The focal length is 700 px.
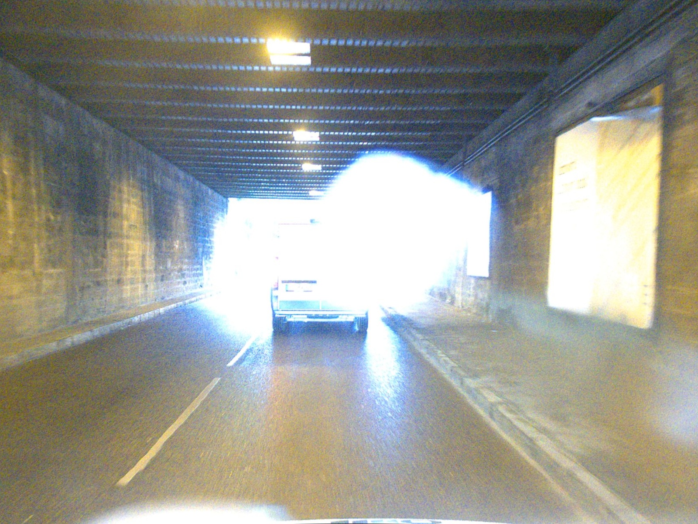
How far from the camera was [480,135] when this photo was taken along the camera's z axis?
17376mm

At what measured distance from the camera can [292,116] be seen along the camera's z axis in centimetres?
1632

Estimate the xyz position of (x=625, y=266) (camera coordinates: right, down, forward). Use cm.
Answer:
(330, 5, 840)

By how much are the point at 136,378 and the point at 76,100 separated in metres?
8.15

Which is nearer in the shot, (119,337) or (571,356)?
(571,356)

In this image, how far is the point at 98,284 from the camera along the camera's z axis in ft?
50.7

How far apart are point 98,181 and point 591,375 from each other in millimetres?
11514

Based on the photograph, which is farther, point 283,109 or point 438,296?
point 438,296

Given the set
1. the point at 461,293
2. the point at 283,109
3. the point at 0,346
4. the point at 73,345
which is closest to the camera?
the point at 0,346

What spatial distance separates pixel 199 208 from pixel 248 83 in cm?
1493

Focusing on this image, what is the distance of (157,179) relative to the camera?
68.5ft

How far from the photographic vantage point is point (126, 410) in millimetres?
7007

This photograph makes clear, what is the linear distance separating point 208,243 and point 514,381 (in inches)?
906

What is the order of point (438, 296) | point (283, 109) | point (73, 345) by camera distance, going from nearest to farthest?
point (73, 345) < point (283, 109) < point (438, 296)

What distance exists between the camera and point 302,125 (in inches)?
703

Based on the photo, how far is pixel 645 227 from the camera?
25.8ft

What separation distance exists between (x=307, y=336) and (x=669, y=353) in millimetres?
7396

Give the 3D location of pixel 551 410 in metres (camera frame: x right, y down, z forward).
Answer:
(1.85, 1.29, 6.44)

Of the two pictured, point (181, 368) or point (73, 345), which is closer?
point (181, 368)

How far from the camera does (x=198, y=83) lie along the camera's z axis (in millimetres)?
13231

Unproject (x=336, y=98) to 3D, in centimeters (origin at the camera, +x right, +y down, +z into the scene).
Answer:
(-26, -330, 1490)

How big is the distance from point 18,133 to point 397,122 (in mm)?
9221

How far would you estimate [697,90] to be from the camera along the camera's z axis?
697 centimetres
